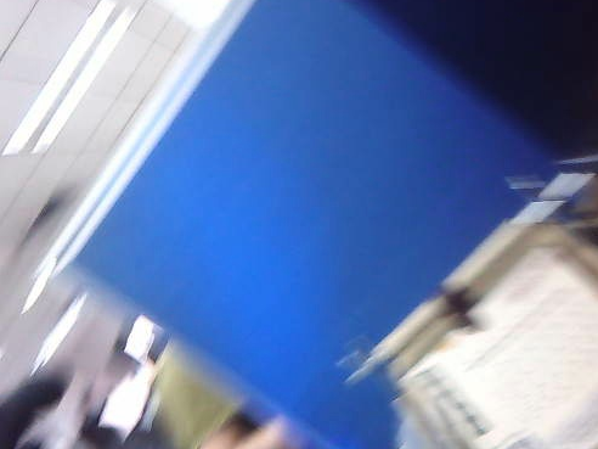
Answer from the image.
Q: Let me know the depth of the spot at pixel column 71, row 57. [inches] Leave out the unit.
A: 140.2
Q: Estimate the camera's range to the spot at pixel column 151, row 156. [inches] Leave out the unit.
A: 24.0
Q: Which has the larger distance to the camera, the spot at pixel column 422, row 419 or the spot at pixel column 354, row 24?
A: spot at pixel column 354, row 24
Q: What depth would a depth sensor at the camera report for the spot at pixel column 46, row 138, in inches? Leave out the unit.
A: 159.3
